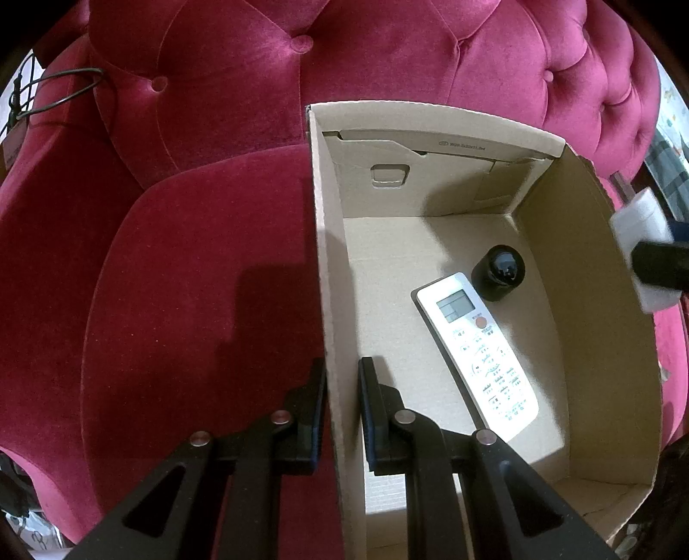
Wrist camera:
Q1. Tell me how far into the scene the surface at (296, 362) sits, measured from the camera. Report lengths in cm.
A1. Its depth is about 18.4 cm.

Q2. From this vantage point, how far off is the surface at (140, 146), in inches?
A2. Its depth is about 9.5 in.

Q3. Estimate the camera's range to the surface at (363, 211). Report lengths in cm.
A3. 22.1 cm from the camera.

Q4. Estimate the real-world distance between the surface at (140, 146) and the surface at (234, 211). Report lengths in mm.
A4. I'd say 203 mm.

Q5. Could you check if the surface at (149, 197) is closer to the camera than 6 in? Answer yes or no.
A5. no

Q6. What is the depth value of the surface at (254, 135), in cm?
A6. The camera is 27.8 cm from the surface at (254, 135).

